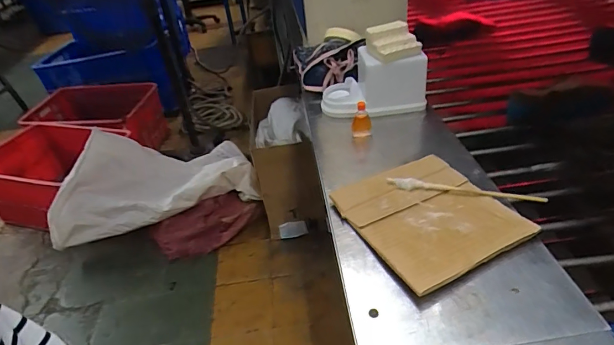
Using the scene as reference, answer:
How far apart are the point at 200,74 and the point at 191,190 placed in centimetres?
126.3

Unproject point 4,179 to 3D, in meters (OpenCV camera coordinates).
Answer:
(-1.222, 0.030, 1.637)

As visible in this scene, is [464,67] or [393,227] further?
[464,67]

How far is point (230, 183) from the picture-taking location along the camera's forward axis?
1.684 metres

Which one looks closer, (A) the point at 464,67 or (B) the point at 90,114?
(A) the point at 464,67

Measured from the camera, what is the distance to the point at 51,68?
7.752 ft

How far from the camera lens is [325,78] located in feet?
2.718

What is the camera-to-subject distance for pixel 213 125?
2290 mm

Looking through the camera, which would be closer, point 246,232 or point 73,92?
point 246,232

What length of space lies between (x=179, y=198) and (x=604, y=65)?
1.437 metres

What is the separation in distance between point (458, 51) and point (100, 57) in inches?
74.83

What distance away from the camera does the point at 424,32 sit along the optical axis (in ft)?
3.573

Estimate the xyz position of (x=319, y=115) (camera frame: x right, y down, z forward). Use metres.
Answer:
(0.026, -0.113, 0.797)

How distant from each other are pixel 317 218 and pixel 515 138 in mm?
893

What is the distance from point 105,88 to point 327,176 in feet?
7.047

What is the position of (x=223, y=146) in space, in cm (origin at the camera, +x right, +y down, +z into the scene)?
(-42.0, -13.2, 202.8)

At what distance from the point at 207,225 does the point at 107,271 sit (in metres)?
0.421

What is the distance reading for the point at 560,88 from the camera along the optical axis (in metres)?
0.770

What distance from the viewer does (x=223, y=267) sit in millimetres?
1553

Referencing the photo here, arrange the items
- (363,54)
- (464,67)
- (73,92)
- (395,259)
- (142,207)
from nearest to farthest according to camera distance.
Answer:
(395,259) < (363,54) < (464,67) < (142,207) < (73,92)

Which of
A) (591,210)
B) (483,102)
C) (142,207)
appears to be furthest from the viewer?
(142,207)

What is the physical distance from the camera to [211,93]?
8.723ft

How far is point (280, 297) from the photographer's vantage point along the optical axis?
4.737 ft
